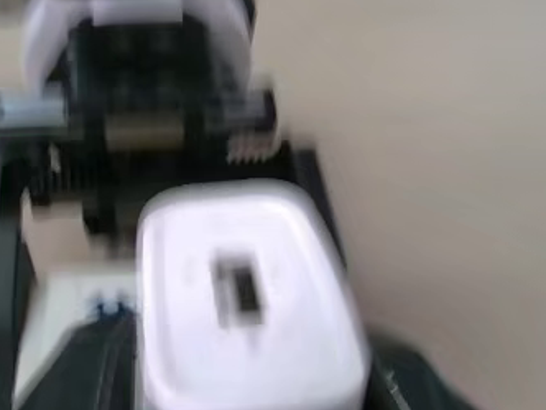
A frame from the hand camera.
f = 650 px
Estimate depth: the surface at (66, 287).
13 cm
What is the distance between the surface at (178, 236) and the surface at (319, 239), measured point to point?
2 cm
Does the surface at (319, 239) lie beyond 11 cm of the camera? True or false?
false
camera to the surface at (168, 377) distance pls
7 cm
